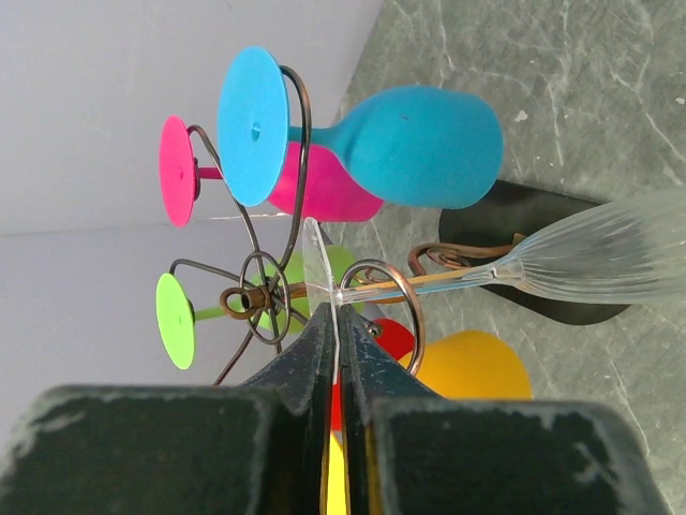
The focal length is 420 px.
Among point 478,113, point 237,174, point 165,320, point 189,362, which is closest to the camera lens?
point 237,174

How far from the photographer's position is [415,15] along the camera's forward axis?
529 mm

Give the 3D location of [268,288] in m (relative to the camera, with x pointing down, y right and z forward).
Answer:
(0.017, -0.044, 0.250)

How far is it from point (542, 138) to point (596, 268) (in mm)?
314

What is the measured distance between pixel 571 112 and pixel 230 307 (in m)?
0.369

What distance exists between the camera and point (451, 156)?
25.3cm

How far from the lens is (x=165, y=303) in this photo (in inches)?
13.16

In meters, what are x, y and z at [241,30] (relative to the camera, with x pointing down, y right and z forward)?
(-0.275, -0.120, 0.499)

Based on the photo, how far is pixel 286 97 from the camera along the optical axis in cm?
17.7

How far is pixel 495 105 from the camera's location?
461mm

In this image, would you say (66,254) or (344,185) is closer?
(344,185)

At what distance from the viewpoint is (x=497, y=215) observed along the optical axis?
453mm

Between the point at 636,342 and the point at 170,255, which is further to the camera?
the point at 170,255

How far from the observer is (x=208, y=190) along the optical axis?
642mm

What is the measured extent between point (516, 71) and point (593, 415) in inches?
19.08

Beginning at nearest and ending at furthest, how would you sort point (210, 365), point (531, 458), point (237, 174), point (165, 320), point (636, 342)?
1. point (531, 458)
2. point (237, 174)
3. point (165, 320)
4. point (636, 342)
5. point (210, 365)

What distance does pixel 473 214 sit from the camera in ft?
1.561

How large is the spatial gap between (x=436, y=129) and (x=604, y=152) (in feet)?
0.767

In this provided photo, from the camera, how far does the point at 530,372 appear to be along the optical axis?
464 mm

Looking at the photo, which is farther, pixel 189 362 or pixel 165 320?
pixel 165 320

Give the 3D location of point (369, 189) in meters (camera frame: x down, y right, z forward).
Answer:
(-0.046, 0.018, 0.270)

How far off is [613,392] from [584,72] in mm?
305

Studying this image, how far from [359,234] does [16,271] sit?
1.462ft
